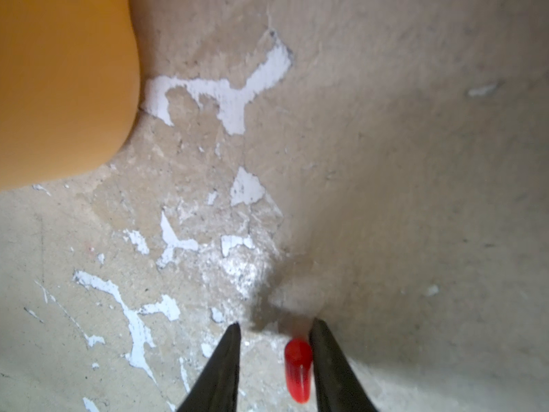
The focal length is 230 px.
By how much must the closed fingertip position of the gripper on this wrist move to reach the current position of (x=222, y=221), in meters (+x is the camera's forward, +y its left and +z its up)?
(0.002, 0.023, 0.044)

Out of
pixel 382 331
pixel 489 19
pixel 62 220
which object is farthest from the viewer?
pixel 62 220

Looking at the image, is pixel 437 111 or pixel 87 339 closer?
pixel 437 111

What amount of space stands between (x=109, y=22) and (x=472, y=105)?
110 millimetres

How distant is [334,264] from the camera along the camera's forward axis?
0.088m

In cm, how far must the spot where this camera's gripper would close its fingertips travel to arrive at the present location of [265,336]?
1.2

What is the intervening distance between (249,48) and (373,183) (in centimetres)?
6.0

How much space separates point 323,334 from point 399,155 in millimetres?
64

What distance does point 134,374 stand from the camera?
138mm

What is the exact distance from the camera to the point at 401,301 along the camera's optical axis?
84 millimetres

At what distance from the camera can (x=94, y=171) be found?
0.363 feet

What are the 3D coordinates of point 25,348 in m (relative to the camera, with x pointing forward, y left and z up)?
(0.167, 0.179, -0.095)

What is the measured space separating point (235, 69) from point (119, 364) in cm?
16.7

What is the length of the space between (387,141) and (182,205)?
0.083 m

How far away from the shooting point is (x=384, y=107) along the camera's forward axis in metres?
0.072

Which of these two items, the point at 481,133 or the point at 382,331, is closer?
the point at 481,133

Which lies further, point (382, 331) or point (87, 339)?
point (87, 339)

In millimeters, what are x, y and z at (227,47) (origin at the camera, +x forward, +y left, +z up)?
(81, 16, 52)

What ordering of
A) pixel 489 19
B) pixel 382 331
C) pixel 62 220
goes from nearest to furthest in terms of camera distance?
pixel 489 19 → pixel 382 331 → pixel 62 220

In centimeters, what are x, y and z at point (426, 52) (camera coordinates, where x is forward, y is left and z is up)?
(6.6, -4.4, 4.1)

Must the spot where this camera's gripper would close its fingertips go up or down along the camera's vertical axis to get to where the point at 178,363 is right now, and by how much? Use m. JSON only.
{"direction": "down", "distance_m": 0.029}

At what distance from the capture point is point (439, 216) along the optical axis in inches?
2.94

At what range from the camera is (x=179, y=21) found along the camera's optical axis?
0.083m

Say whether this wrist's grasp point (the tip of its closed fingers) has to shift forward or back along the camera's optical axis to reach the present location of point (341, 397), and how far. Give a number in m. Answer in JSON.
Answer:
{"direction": "back", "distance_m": 0.035}

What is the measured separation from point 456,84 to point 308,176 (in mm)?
49

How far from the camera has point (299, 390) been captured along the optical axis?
0.320 feet

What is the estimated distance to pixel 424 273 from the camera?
80 millimetres
